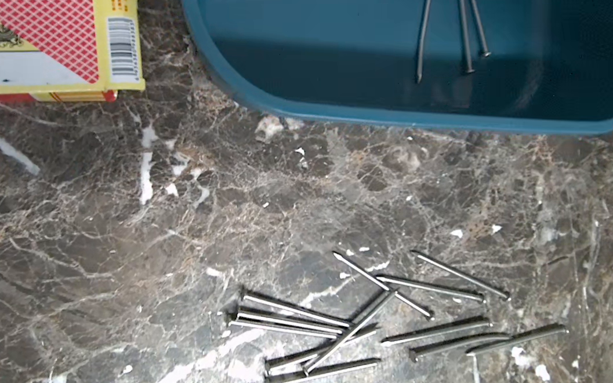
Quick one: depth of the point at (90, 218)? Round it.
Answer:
19 centimetres.
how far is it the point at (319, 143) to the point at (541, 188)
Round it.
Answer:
Roughly 16 centimetres in a straight line.
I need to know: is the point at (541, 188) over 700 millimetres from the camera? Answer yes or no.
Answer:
no
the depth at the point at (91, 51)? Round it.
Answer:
The depth is 17 centimetres.
